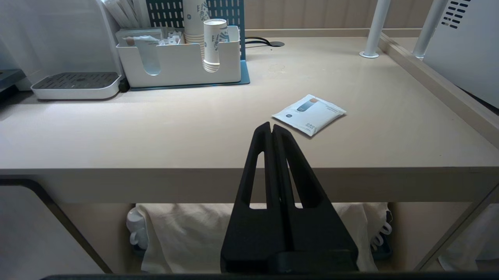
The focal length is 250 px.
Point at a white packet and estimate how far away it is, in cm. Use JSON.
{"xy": [309, 115], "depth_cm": 50.9}
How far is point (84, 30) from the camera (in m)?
0.579
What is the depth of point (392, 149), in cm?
43.3
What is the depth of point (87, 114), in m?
0.539
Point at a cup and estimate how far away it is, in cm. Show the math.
Position in the image: (215, 25)
Edges: (204, 41), (228, 41)
Span in the image = 228 − 204 = 24 px
Actual span ≈ 5.5 cm
Distance from the camera = focal length × actual span ÷ span in the image = 250 × 5.5 ÷ 24 = 57.3 cm
